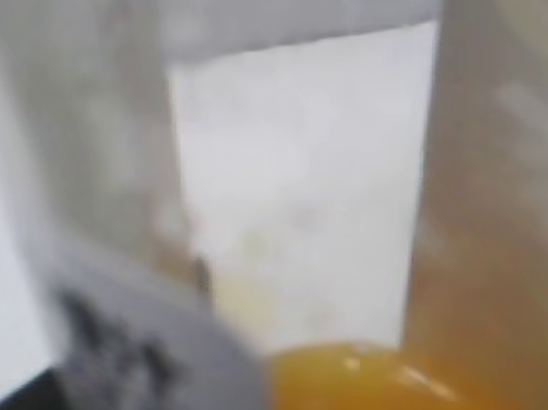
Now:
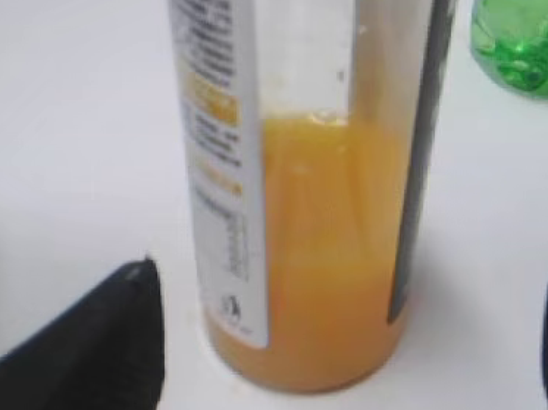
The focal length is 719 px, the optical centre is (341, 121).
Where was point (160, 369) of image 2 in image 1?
on the gripper
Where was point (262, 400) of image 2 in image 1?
out of view
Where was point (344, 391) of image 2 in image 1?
out of view
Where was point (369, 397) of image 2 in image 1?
out of view
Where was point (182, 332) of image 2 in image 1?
out of view
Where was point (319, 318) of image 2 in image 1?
out of view
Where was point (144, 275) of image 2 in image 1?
on the gripper
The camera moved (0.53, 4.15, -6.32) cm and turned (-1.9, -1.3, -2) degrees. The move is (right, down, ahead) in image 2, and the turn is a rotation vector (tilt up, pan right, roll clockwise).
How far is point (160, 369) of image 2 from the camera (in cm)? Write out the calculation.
Same point in image 1: it moves with the camera, so can't triangulate
Depth by eye ≈ 11.7 cm
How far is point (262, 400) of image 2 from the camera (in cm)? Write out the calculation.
Same point in image 1: out of view, so can't triangulate
Depth by eye ≈ 16.3 cm
